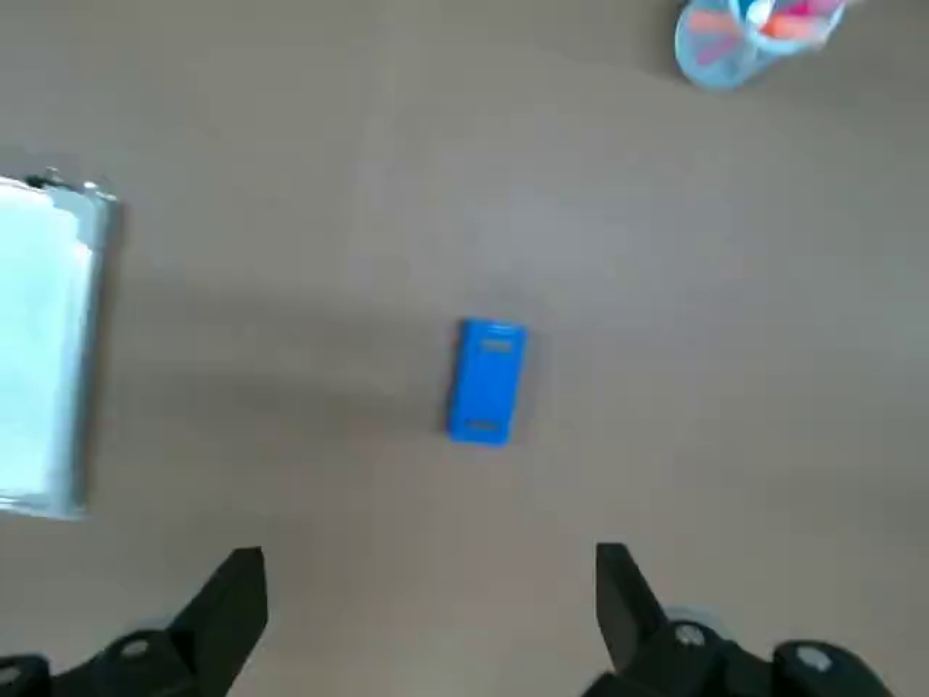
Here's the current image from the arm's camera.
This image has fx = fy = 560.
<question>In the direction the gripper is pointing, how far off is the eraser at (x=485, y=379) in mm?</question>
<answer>339 millimeters</answer>
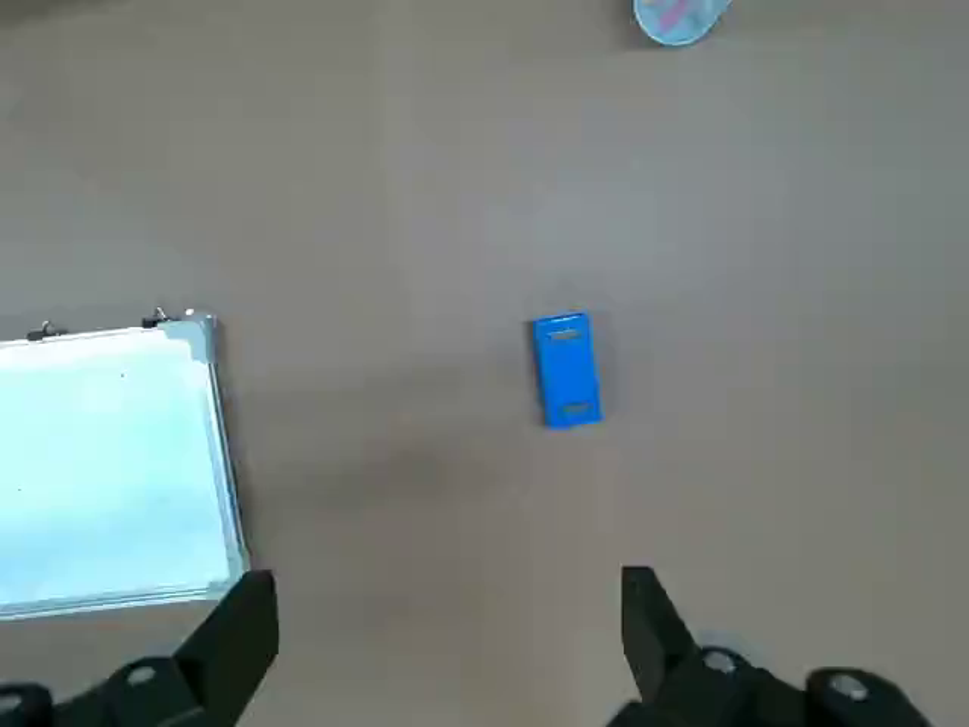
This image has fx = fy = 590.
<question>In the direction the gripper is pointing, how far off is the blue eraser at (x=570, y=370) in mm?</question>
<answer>415 millimeters</answer>
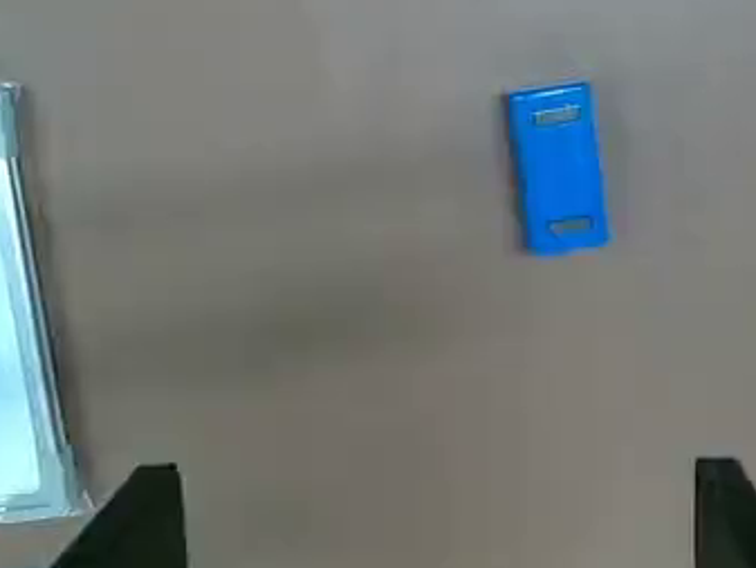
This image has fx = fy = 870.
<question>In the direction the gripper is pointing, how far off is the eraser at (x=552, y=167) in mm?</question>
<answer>410 millimeters</answer>
